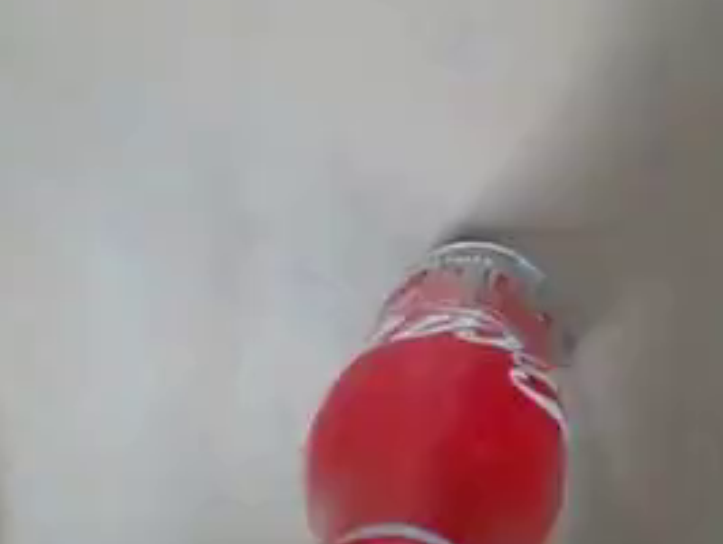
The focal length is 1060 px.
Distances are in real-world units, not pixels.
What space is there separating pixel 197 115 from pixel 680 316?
0.527ft

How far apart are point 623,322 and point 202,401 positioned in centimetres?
13.9

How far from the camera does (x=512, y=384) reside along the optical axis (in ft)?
0.612

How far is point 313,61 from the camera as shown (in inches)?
12.71

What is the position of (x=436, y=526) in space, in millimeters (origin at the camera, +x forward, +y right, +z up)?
(154, 11, -37)

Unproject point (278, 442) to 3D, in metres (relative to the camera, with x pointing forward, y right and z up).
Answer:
(0.348, -0.027, -0.056)

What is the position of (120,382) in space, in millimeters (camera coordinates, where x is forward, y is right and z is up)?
(356, -79, -37)

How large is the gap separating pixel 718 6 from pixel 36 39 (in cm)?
20.7

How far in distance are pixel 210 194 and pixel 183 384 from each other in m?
0.064

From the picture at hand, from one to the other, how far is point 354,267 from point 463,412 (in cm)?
15.9

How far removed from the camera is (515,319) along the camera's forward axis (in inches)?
8.81

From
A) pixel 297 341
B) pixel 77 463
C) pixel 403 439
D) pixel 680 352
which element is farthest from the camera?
pixel 77 463

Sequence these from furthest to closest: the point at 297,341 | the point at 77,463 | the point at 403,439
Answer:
the point at 77,463 > the point at 297,341 > the point at 403,439

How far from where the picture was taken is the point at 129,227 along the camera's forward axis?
345mm

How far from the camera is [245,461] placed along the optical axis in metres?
0.352

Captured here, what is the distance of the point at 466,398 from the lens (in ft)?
0.588

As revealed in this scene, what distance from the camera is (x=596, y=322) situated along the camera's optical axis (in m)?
0.319

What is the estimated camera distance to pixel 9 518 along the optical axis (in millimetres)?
375

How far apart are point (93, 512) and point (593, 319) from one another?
18.3cm

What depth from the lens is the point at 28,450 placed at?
1.208 ft

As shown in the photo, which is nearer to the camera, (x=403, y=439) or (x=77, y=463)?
(x=403, y=439)

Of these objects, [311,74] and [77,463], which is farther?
[77,463]
